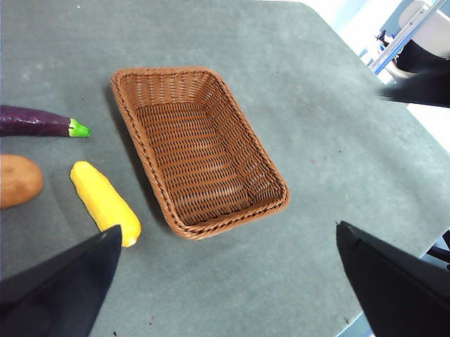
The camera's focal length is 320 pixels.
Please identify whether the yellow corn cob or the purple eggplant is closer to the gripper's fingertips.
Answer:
yellow corn cob
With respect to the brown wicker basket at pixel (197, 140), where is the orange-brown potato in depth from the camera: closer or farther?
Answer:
closer
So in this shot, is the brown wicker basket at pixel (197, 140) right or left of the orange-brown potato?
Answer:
right
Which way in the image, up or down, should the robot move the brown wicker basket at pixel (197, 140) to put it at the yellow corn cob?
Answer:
down
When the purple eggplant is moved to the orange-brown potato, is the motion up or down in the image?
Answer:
down
